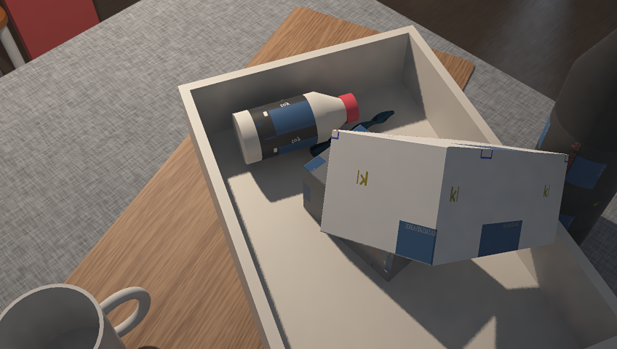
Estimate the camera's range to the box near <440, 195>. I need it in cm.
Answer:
35.2 cm, roughly.
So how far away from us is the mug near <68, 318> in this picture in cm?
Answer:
It's 51.5 cm away.
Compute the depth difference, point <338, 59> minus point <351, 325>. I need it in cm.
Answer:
11.7 cm.
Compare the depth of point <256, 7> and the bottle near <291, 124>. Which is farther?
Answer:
It would be point <256, 7>.
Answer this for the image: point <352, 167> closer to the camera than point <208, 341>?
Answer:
yes
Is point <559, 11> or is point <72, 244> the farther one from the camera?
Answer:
That's point <559, 11>.
